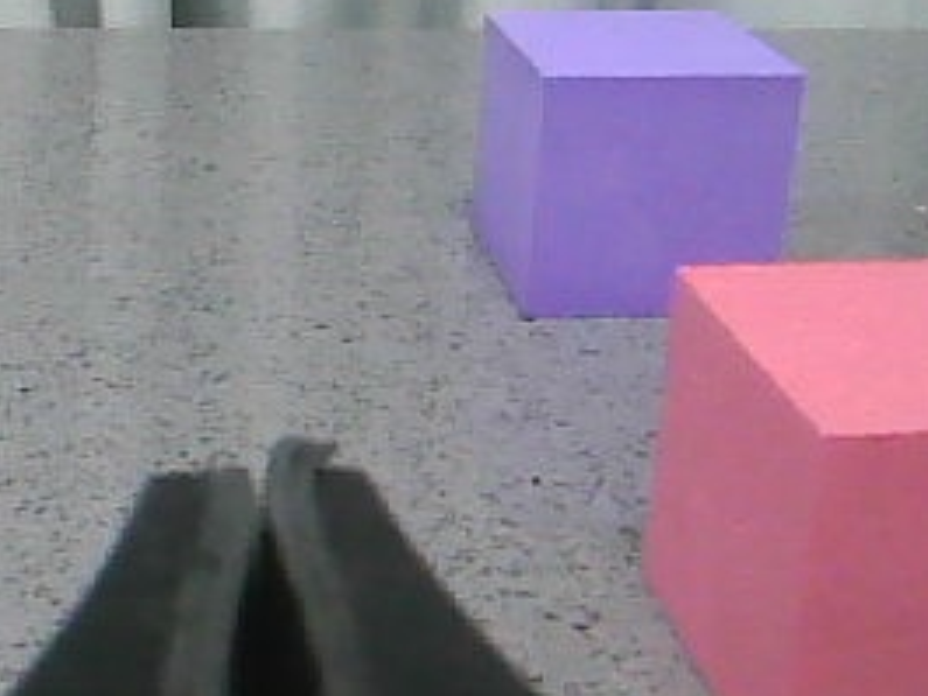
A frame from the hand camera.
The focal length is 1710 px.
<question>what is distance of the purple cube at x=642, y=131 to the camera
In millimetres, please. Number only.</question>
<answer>391</answer>
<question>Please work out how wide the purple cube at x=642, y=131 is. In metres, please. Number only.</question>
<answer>0.079</answer>
